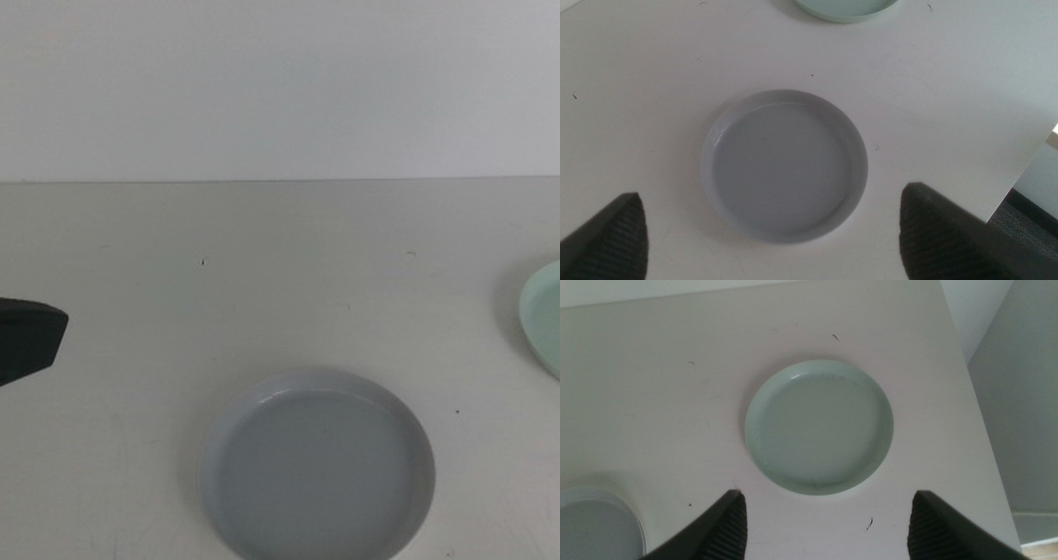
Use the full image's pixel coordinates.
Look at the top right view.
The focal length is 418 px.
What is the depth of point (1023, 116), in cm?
52.6
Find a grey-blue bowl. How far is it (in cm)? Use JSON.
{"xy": [784, 163], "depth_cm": 49.2}
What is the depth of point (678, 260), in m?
0.43
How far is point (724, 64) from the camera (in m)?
0.61
